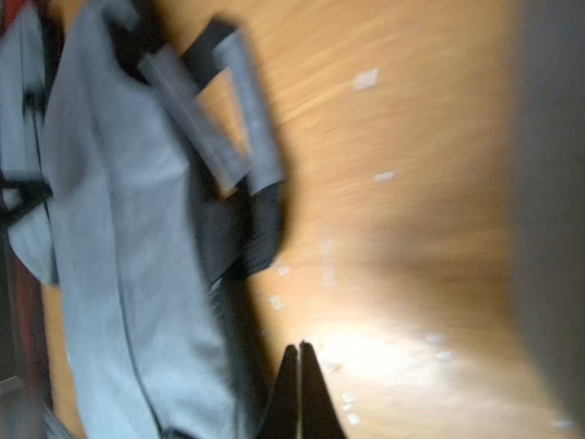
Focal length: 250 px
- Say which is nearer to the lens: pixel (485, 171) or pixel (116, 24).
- pixel (485, 171)
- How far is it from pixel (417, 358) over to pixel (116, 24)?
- roughly 28.7 centimetres
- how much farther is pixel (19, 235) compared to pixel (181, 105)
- roughly 28.6 centimetres
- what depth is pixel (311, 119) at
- roughly 13.7 centimetres
